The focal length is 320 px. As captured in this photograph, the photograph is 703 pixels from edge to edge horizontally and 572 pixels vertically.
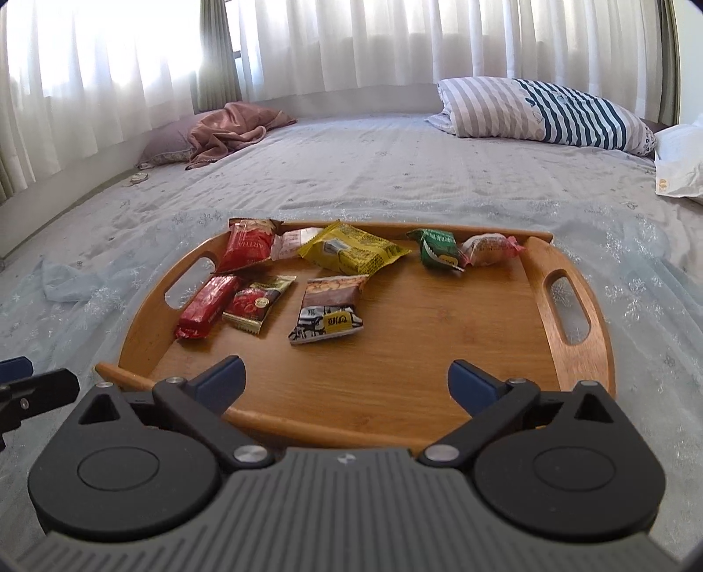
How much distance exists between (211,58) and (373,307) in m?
1.574

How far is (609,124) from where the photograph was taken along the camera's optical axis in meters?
0.809

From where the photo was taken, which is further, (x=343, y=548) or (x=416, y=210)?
(x=416, y=210)

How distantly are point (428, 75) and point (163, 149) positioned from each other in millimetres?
1166

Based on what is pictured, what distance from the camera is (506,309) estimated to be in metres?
0.242

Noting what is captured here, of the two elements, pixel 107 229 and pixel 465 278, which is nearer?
pixel 465 278

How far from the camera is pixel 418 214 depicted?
1.321 feet

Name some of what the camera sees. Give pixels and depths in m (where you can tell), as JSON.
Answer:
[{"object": "red bar", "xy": [204, 306], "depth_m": 0.258}, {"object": "wooden tray", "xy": [440, 387]}, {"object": "pink blanket", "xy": [229, 132], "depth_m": 1.004}, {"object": "brown peanut packet", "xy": [327, 308], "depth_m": 0.237}, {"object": "striped pillow", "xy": [541, 110], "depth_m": 0.849}, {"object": "yellow packet", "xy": [352, 253], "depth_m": 0.290}]

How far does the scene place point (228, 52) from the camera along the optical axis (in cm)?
124.6

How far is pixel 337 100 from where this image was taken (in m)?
1.423

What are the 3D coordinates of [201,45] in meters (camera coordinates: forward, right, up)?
(1.142, -0.694, 1.110)

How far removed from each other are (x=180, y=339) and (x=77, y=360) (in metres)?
0.119

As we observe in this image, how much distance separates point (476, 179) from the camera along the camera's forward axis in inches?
21.38

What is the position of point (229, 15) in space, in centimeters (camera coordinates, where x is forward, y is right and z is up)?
(116.3, -59.2, 132.6)

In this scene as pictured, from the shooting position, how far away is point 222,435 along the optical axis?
60mm

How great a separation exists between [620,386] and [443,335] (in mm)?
146

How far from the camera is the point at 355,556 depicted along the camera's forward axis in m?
0.032
